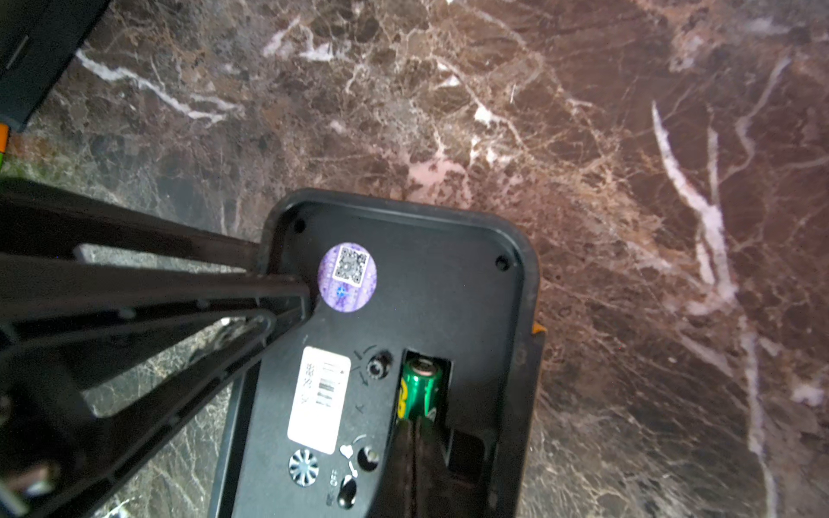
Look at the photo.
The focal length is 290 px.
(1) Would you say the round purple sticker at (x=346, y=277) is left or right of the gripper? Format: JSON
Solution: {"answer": "left"}
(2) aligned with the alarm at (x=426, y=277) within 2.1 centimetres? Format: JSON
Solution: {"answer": false}
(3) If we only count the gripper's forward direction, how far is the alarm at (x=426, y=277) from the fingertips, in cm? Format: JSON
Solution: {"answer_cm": 2.4}
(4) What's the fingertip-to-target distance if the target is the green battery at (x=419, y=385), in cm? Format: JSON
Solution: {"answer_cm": 1.5}
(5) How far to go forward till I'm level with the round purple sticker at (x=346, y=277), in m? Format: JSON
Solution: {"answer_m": 0.029}
